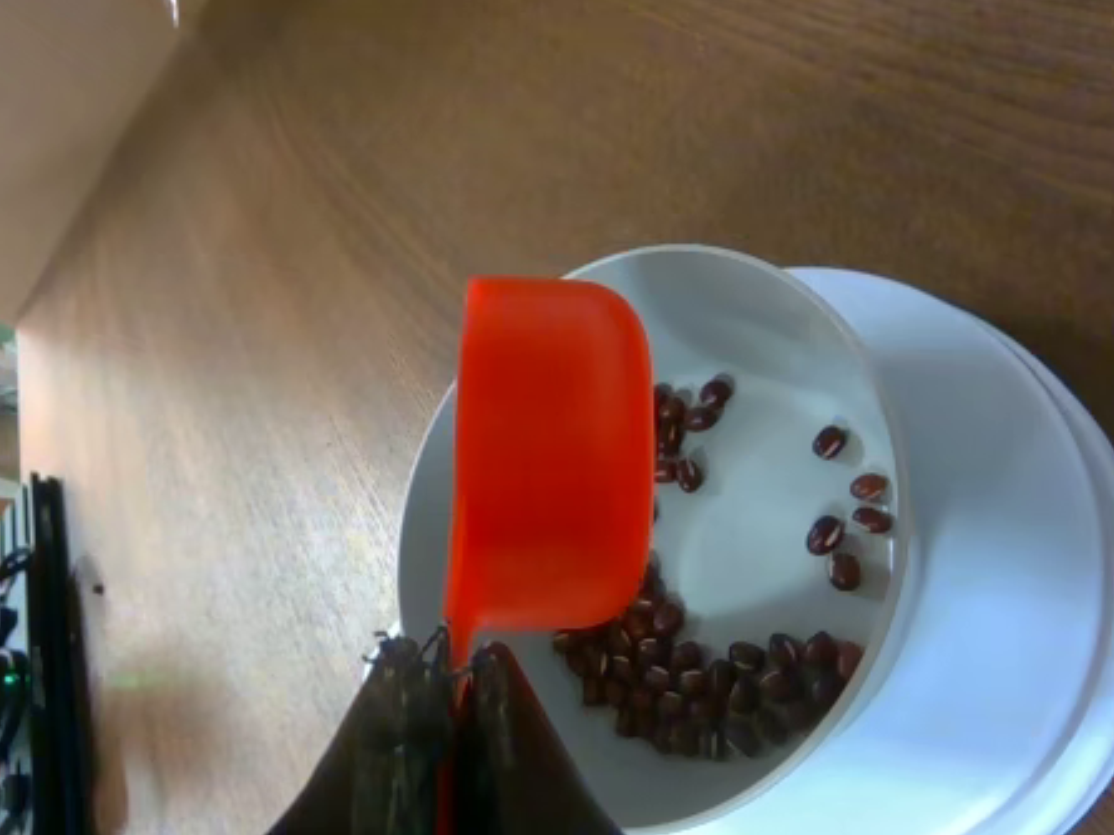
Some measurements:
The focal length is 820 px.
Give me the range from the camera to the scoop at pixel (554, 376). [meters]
0.097
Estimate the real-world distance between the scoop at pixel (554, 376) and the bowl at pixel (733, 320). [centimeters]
10.3
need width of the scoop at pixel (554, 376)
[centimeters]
2.3
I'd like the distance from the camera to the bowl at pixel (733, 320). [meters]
0.185
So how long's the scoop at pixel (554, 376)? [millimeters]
43
